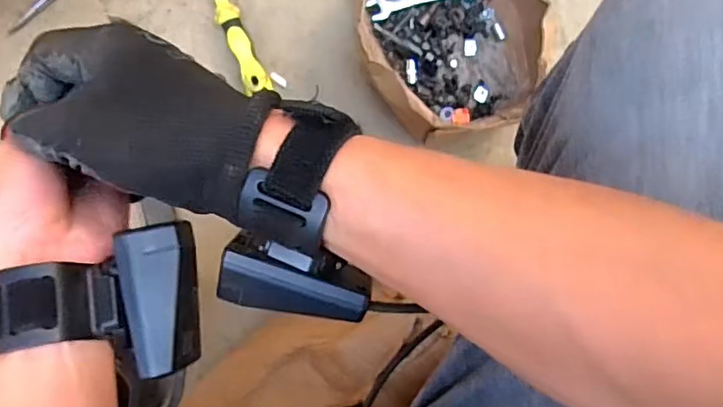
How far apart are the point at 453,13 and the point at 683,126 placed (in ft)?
1.37

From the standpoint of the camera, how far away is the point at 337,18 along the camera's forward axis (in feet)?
2.05

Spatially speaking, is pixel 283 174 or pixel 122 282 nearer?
pixel 283 174

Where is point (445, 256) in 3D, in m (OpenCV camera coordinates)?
(0.029, 0.018, 0.204)

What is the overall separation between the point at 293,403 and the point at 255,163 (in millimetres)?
305

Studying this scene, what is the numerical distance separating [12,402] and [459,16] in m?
0.53

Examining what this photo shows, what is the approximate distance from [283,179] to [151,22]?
47.3cm

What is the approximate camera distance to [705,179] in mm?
230

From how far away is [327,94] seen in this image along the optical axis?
0.63m

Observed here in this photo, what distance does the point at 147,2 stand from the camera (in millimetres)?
609

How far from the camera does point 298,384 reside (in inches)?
18.76

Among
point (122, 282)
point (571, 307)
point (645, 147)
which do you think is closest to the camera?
point (571, 307)

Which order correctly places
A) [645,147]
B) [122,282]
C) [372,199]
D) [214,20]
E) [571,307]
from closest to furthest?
[571,307], [372,199], [645,147], [122,282], [214,20]

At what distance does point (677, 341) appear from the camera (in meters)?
0.17

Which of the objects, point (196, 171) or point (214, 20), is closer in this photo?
point (196, 171)

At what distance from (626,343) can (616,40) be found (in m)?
0.14

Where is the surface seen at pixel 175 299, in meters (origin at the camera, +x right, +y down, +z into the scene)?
(-0.086, 0.044, 0.271)

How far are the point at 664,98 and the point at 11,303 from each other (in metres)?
0.28

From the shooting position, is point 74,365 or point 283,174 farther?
point 74,365

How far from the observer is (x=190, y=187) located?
232mm

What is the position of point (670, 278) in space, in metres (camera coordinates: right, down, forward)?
(0.091, 0.022, 0.173)

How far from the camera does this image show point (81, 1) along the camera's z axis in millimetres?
602

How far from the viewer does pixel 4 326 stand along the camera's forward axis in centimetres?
24.6
